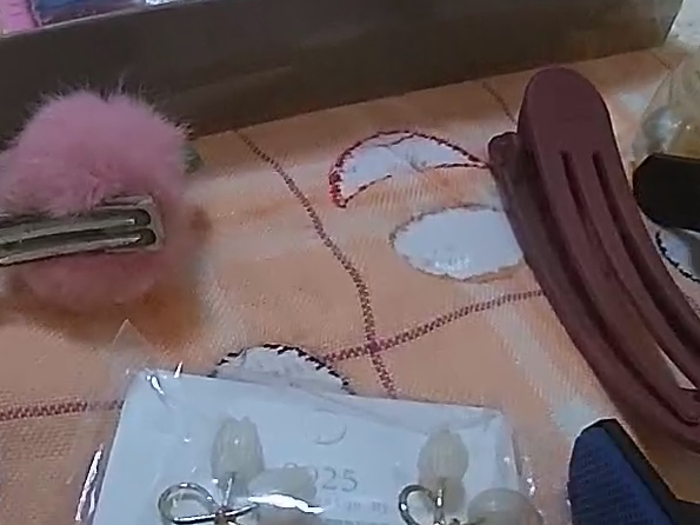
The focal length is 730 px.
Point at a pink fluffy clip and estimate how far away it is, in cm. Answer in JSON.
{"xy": [86, 150], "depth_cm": 11.9}
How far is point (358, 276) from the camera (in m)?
0.143
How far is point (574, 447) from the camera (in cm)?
10.6
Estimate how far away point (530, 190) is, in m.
0.160
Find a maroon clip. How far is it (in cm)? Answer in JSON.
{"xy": [615, 298], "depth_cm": 13.6}
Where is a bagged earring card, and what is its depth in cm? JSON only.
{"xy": [237, 505], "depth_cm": 9.5}
